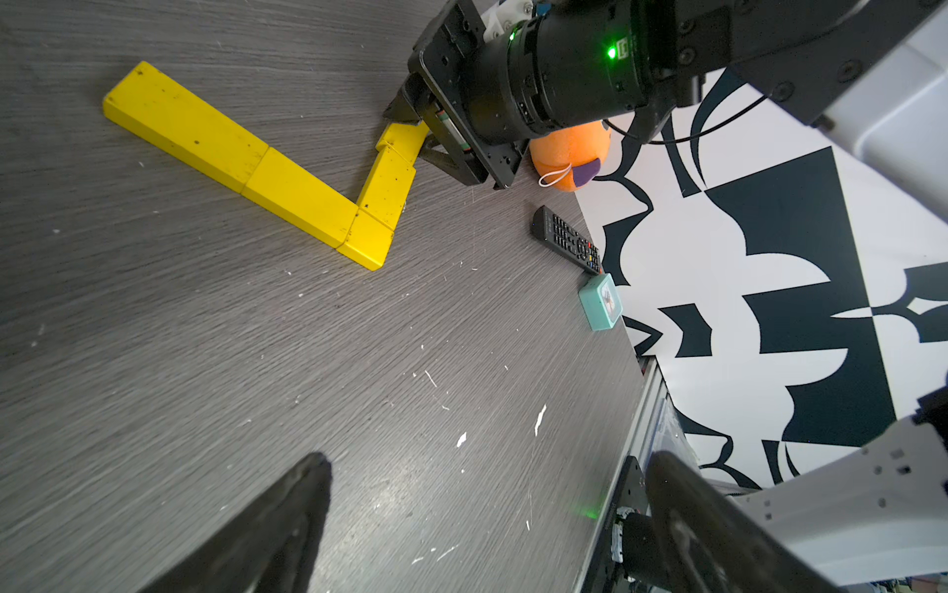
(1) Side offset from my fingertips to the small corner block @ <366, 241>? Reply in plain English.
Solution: Lining my fingers up with the small corner block @ <366, 241> takes a sideways move of 8.2 cm to the left.
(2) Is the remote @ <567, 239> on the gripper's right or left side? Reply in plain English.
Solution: With the gripper as reference, the remote @ <567, 239> sits to the right.
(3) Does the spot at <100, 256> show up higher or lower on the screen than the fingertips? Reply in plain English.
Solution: The spot at <100, 256> is higher in the photo.
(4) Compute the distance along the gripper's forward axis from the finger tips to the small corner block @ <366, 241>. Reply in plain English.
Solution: Measured along the approach axis, the fingertips are short of the small corner block @ <366, 241> by 15.9 cm.
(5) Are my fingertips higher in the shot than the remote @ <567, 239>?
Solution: No.
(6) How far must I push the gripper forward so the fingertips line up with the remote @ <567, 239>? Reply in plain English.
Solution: Projected onto the approach axis, the distance from the fingertips to the remote @ <567, 239> comes to 36.3 cm.
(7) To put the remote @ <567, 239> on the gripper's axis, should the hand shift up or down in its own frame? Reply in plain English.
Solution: To aim directly at the remote @ <567, 239>, the end effector must shift, in its own frame, down.
